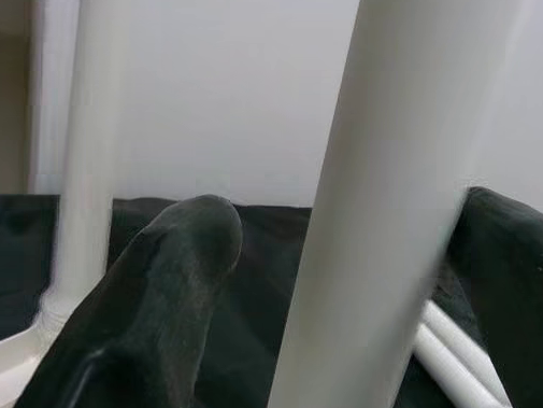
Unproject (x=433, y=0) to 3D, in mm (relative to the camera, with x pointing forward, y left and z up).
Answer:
(67, -26, 33)

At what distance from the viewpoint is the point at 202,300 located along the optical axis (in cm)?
7.9

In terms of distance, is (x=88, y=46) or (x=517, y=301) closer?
(x=517, y=301)

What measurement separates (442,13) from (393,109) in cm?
1.7

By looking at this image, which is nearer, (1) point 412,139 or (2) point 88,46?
(1) point 412,139

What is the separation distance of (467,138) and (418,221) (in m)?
0.017

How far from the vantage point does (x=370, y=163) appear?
0.079m

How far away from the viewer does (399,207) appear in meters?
0.079

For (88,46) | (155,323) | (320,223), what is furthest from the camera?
(88,46)

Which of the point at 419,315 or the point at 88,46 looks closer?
the point at 419,315

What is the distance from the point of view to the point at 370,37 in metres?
0.074

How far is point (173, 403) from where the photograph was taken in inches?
2.68

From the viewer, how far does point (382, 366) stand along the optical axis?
0.293ft

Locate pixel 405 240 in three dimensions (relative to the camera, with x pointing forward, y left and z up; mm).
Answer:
(81, -25, -7)

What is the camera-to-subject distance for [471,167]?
0.081m

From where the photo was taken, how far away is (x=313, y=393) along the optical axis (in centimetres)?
9.1

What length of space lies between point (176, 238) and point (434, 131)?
47 millimetres

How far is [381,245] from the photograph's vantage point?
82mm

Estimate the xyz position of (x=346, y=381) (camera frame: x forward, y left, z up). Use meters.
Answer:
(0.089, -0.015, -0.036)

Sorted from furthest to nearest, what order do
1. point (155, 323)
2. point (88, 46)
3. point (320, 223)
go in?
point (88, 46) → point (320, 223) → point (155, 323)

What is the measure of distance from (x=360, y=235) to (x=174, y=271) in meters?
0.035
